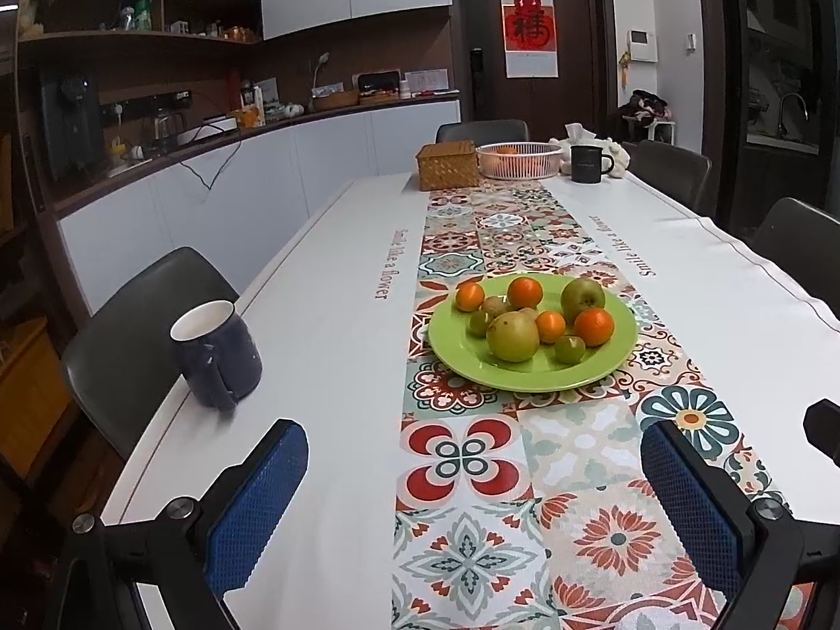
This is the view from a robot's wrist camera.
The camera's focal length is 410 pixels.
Prompt: Suppose the dark blue mug near (218, 355) gets flicked horizontally so it crosses the whole picture before leaving. Does it go right or left?
Options: left | right
Response: right

Prompt: For someone facing the lens head-on, which arm, right or left, would have to reach across their body to touch the green apple?
Options: right | left
Response: right

Prompt: Suppose the robot is aiming for the dark blue mug near (218, 355) but is positioned above the green apple by mistake. To fix this, should it move right or left?
Options: left | right
Response: left

